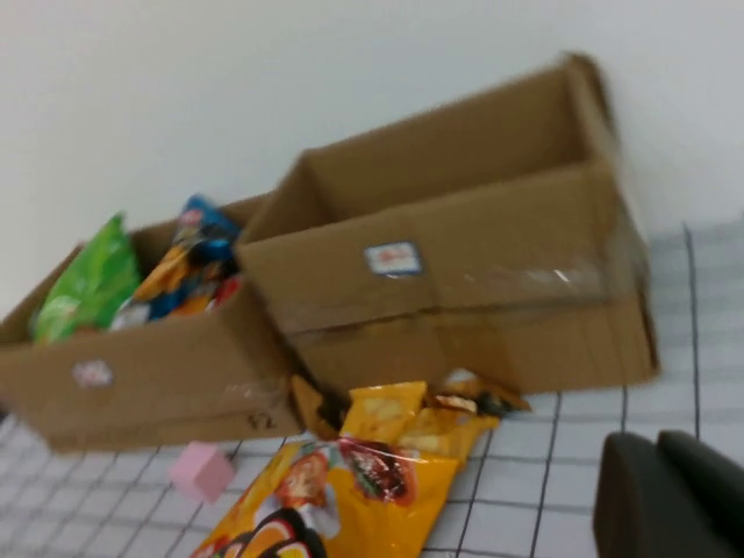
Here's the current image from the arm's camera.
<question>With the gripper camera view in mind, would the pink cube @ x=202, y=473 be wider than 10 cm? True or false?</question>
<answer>false</answer>
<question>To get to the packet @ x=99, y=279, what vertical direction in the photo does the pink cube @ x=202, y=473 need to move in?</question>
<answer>up</answer>
